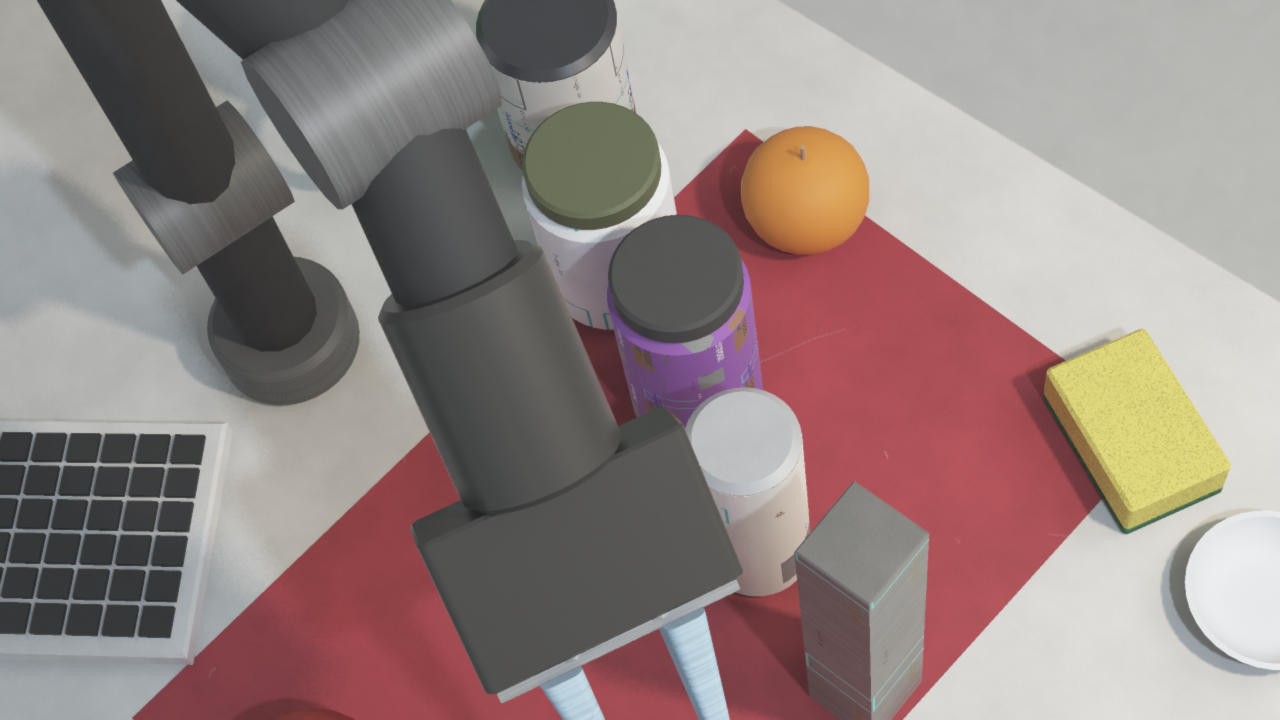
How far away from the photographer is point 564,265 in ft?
3.369

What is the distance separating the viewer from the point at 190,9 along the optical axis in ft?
2.167

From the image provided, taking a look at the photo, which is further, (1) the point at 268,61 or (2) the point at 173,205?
(2) the point at 173,205

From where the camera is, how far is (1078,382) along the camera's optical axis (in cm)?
100.6

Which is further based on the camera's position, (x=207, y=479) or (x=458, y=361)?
(x=207, y=479)

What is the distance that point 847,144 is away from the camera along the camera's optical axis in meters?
1.060

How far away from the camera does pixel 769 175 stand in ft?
3.440

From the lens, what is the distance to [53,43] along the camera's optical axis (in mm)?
1215

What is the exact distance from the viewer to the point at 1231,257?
2.050 m

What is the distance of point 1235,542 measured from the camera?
98.3cm

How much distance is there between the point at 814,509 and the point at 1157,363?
185mm

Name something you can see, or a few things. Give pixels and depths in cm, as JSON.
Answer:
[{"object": "can", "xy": [755, 481], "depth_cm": 88.9}, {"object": "sponge", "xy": [1135, 431], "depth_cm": 99.0}]

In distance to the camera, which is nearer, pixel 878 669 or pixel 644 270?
pixel 878 669

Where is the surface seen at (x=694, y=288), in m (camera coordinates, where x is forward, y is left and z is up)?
(0.936, -0.025, 0.033)

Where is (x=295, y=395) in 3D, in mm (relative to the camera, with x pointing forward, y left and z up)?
(1072, 182, -19)

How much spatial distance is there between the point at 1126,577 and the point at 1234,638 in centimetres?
5.8

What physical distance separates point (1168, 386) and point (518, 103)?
0.360m

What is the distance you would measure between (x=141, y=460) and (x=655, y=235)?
0.309 m
